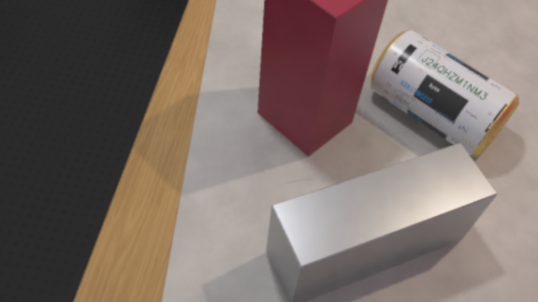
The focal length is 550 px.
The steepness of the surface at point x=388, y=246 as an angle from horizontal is 90 degrees.
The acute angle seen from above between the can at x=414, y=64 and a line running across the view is 42 degrees.
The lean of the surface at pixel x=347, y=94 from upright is 0 degrees.
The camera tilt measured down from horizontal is 54 degrees.
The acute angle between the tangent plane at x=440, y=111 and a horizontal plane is 71 degrees.
